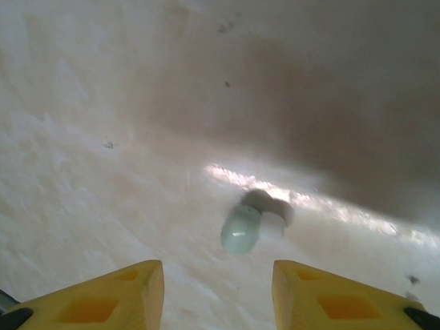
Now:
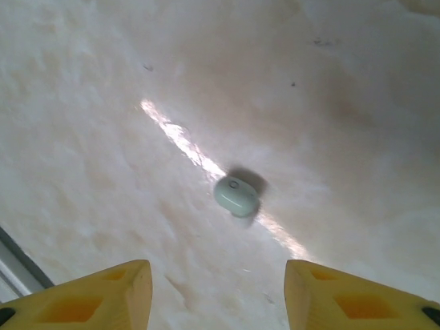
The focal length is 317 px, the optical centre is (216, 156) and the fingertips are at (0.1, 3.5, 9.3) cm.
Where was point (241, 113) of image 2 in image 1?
[202, 142]
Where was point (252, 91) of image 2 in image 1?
[197, 116]
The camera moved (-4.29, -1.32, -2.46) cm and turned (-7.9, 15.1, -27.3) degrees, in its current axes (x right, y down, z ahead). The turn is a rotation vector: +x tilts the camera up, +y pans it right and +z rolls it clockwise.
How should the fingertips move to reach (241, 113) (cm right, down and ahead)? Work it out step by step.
Same point in image 1: (202, 142)
Lens distortion: small
With the camera's turn undone = (202, 142) rotated by (7.9, -15.1, 27.3) degrees = (137, 72)
Disparity in x = 137 - 241 = -104 px
Pixels from centre = 137 - 216 = -79 px
Depth = (focal length * move right - pixels from centre * move ahead) / disparity = (317 * (-4.29) - (-79) * (-2.46)) / (-104) = (-1359.93 - 194.34) / (-104) = -1554.27 / (-104) = 14.9 cm
Right of the camera = (x - centre x) * depth / focal length = (241 - 216) * 14.9 / 317 = 1.2 cm
Down from the camera = (y - centre y) * depth / focal length = (113 - 156) * 14.9 / 317 = -2.0 cm
Offset = (right, down, depth) - fingertips = (1.2, -2.0, 14.9) - (0.1, 3.5, 9.3) = (1.1, -5.5, 5.6) cm
Is that point where the fingertips would close? no
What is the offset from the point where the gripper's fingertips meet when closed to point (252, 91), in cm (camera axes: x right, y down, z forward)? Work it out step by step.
Same point in image 1: (197, 116)
Lens distortion: small
With the camera's turn undone = (197, 116) rotated by (7.9, -15.1, 27.3) degrees = (145, 44)
Disparity in x = 145 - 252 = -107 px
Pixels from centre = 145 - 216 = -71 px
Depth = (focal length * move right - pixels from centre * move ahead) / disparity = (317 * (-4.29) - (-71) * (-2.46)) / (-107) = (-1359.93 - 174.66) / (-107) = -1534.59 / (-107) = 14.3 cm
Right of the camera = (x - centre x) * depth / focal length = (252 - 216) * 14.3 / 317 = 1.6 cm
Down from the camera = (y - centre y) * depth / focal length = (91 - 156) * 14.3 / 317 = -2.9 cm
Offset = (right, down, depth) - fingertips = (1.6, -2.9, 14.3) - (0.1, 3.5, 9.3) = (1.5, -6.4, 5.0) cm
Is that point where the fingertips would close? no
